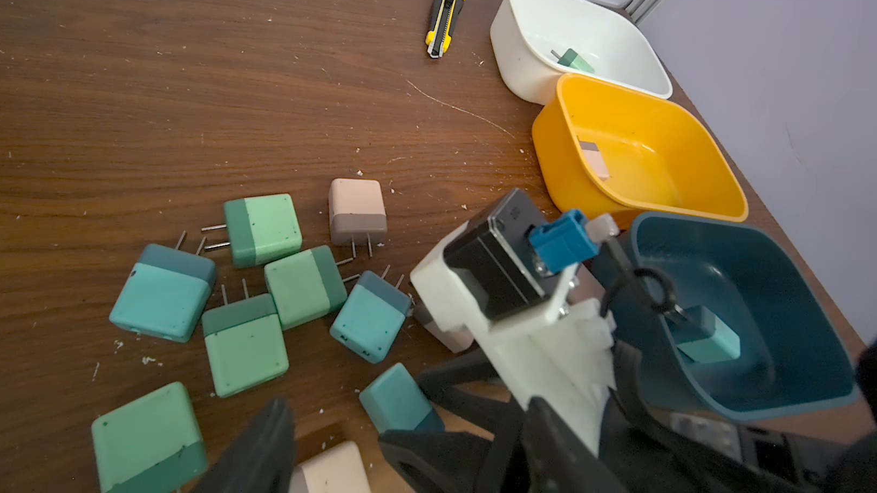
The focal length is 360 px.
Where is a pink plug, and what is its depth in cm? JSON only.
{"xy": [333, 468], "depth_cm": 19.6}
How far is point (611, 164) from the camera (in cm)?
46.5
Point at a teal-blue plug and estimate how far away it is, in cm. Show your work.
Position in the image: (396, 397)
Opposite edges: (375, 427), (423, 394)
Size in the image = sqrt((423 - 375)**2 + (427 - 394)**2) = 58 px
True size ~ 3.3 cm
Depth = focal length * true size / size in the image = 360 * 3.3 / 58 = 20.5 cm
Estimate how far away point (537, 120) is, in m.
0.42
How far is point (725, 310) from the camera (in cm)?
40.5
